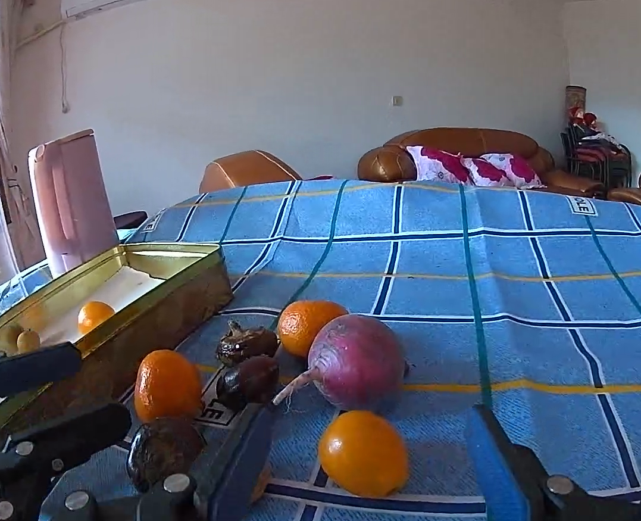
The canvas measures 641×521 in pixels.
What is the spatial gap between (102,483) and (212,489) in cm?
14.0

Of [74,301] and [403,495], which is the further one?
[74,301]

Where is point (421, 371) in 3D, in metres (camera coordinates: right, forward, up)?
(0.061, 0.209, -0.067)

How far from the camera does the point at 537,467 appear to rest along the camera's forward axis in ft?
0.225

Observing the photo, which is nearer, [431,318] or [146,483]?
[146,483]

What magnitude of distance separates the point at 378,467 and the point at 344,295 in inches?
7.93

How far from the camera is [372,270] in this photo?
36.1cm

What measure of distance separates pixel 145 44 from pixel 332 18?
1388 millimetres

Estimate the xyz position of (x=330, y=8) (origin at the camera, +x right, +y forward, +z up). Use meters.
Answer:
(0.002, 2.365, 1.983)

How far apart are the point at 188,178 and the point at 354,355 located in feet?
8.438

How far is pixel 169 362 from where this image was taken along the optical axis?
18.3cm

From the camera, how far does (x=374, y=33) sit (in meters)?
2.548

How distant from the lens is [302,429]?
7.01 inches

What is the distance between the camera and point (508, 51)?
296.0 centimetres

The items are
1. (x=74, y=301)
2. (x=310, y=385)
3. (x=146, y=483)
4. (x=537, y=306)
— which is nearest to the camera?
(x=146, y=483)

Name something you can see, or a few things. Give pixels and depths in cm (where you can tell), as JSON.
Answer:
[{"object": "cloth", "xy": [569, 274], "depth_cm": 29.3}, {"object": "gold tin tray", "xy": [165, 310], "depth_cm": 26.6}, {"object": "pink kettle", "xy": [69, 197], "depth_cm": 45.0}, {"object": "purple radish", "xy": [358, 361], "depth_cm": 16.9}, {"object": "small yellow fruit", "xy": [27, 339]}]

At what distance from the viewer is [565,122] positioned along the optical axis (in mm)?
3456

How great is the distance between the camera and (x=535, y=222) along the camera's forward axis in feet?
1.194
